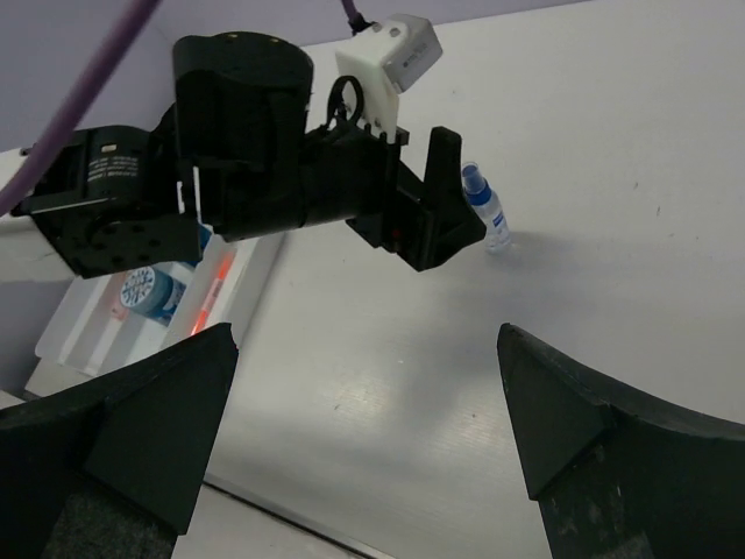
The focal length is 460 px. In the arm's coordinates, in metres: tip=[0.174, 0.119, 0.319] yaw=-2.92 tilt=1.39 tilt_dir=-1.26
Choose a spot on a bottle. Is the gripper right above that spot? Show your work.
Bottle: at (484, 203)
Spot straight below the gripper: (521, 452)
Gap right in the image ≈ 0.009 m (measured parallel to the ground, though from here the point appears left of the landing spot)
Gap up in the image ≈ 0.203 m
Image right, in the arm's axes = (cos(yaw), sin(yaw)) = (cos(-2.92), sin(-2.92)) = (-0.976, -0.220)
Image up, in the arm's axes = (-sin(yaw), cos(yaw)) = (0.220, -0.976)
Move = gap right × image right + gap up × image up = 0.009 × (-0.976, -0.220) + 0.203 × (0.220, -0.976) = (0.036, -0.200) m
Target = tip + move = (0.174, 0.119) + (0.036, -0.200) = (0.210, -0.081) m
Distance to move = √(0.036² + (-0.200)²) = 0.203 m
Lined up (within 0.02 m)? 0.203 ≥ 0.02, so no
